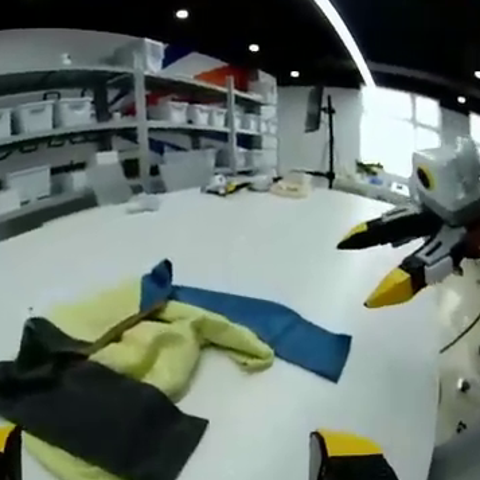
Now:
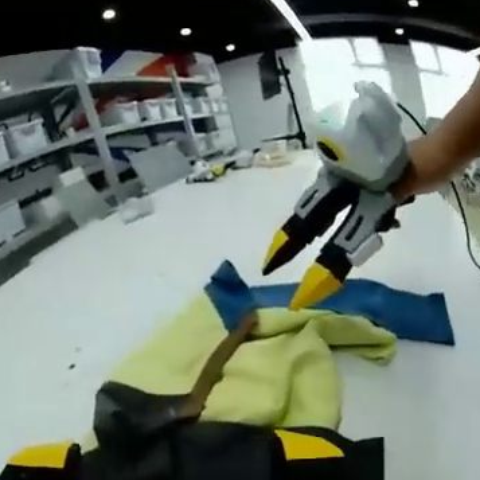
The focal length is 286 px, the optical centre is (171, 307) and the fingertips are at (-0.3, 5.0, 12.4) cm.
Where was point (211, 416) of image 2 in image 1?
[97, 358]
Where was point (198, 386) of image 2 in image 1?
[100, 339]
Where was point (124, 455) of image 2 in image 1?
[27, 360]
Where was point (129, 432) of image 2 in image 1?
[37, 348]
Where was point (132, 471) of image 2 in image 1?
[28, 372]
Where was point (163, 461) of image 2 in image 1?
[48, 369]
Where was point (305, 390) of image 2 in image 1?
[161, 359]
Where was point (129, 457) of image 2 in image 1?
[30, 363]
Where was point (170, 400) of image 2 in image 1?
[76, 342]
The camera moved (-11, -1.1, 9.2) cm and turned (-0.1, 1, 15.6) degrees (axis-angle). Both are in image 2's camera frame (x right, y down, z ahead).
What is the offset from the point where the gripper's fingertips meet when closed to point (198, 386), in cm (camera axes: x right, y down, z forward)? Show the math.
In image 1: (100, 339)
Lens distortion: small
Without the rotation = (100, 339) rotated by (0.1, -1, -15.6) degrees = (106, 357)
Shift in x = 106 - 198 = -92 px
Pixels from centre = 106 - 171 = -65 px
Depth = (focal length · move right - pixels from centre · move ahead) / shift = (286 · (-11) - (-65) · 9.2) / (-92) = (-3146 - (-598)) / (-92) = -2548 / (-92) = 27.7 cm
Right of the camera ≈ 2.7 cm
Down from the camera ≈ 7.9 cm
Offset = (right, down, depth) - fingertips = (2.7, 7.9, 27.7) - (-0.3, 5.0, 12.4) = (3.0, 2.9, 15.3) cm
Between the fingers? no
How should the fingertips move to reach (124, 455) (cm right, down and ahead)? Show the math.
In image 1: (27, 360)
Lens distortion: too large to triangulate
Estimated depth ≈ 20.3 cm
Right of the camera ≈ -3.7 cm
Down from the camera ≈ 11.7 cm
Offset = (right, down, depth) - fingertips = (-3.7, 11.7, 20.3) - (-0.3, 5.0, 12.4) = (-3.4, 6.7, 7.9) cm
Between the fingers? no
